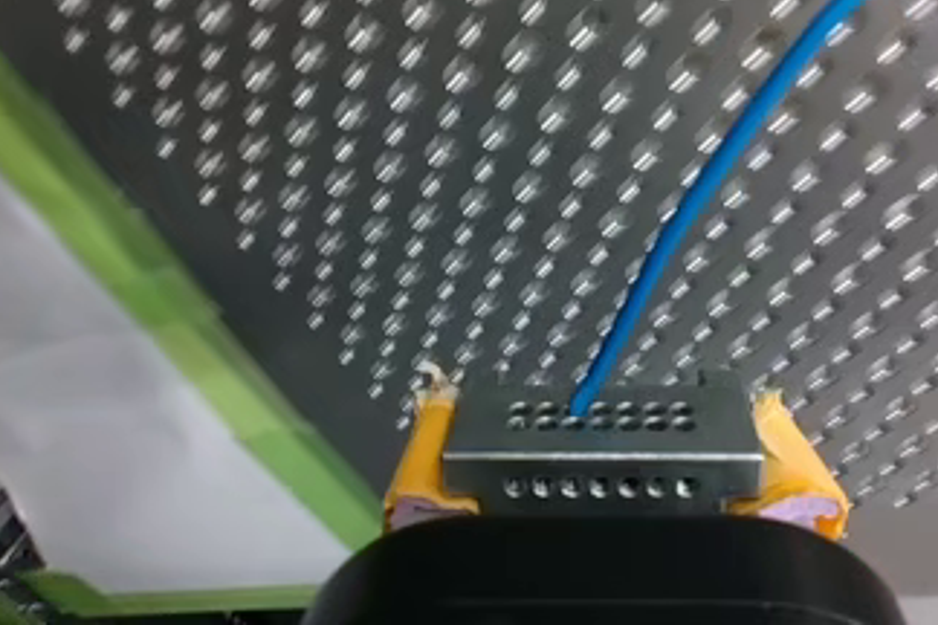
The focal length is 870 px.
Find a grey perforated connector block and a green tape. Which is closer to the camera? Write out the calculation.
Grey perforated connector block: at (661, 455), depth ≈ 10.9 cm
Green tape: at (39, 157), depth ≈ 30.4 cm
Depths: 10.9 < 30.4
Answer: grey perforated connector block
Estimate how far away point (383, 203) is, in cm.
28.4
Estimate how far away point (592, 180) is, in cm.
26.0
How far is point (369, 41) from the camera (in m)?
0.245
